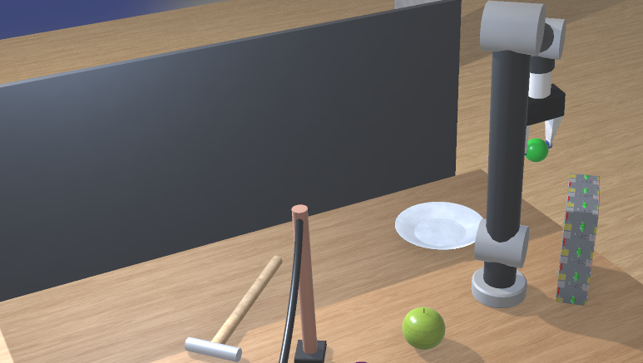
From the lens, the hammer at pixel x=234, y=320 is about one hundred fifty-eight centimetres away.
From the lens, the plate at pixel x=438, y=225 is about one hundred eighty-eight centimetres away.
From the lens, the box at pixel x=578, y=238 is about one hundred fifty-three centimetres away.
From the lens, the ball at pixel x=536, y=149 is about one hundred eighty-four centimetres away.
